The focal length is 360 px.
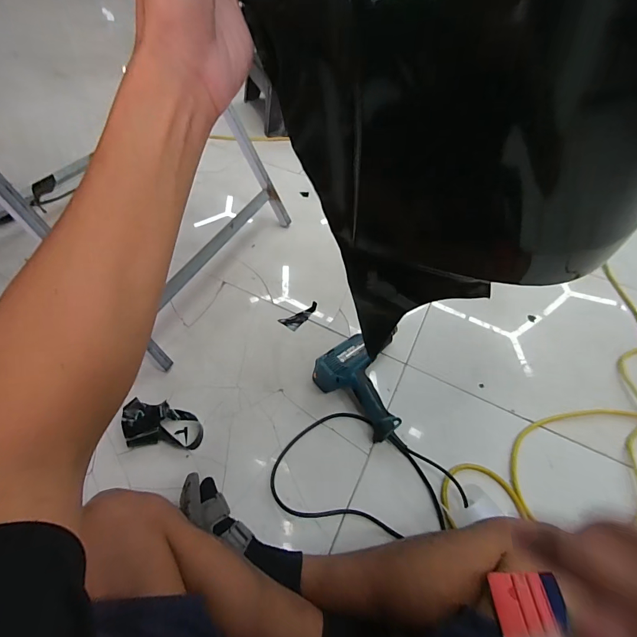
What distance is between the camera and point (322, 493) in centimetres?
65.0

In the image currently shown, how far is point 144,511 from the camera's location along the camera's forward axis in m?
0.400

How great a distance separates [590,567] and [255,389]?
0.686 metres

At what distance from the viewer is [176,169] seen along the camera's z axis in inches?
8.07

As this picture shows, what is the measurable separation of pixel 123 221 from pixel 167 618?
0.395m

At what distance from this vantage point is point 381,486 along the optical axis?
0.673 metres

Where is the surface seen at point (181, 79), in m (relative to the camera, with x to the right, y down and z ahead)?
(-0.073, -0.126, 0.189)

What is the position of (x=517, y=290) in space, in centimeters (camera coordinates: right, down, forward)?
(53.3, -7.6, 100.8)

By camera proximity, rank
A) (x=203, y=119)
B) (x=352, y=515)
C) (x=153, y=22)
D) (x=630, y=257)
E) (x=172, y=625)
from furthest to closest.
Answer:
1. (x=630, y=257)
2. (x=352, y=515)
3. (x=172, y=625)
4. (x=203, y=119)
5. (x=153, y=22)

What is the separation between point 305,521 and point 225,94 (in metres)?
0.624

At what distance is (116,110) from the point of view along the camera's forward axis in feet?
0.606

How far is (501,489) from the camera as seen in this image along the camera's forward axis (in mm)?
674

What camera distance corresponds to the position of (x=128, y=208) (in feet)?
0.616

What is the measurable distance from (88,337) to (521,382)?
88.9cm

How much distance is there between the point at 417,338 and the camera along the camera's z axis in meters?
0.890

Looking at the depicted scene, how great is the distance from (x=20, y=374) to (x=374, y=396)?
64.1 cm

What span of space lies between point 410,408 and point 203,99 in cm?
70.3

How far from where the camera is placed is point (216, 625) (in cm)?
38.8

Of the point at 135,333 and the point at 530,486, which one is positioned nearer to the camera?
the point at 135,333

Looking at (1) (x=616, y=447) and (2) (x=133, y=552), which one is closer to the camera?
(2) (x=133, y=552)

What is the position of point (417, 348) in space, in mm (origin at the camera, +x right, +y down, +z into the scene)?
(231, 71, 868)

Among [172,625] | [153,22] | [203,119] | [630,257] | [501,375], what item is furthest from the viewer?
[630,257]

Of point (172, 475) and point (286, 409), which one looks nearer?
point (172, 475)
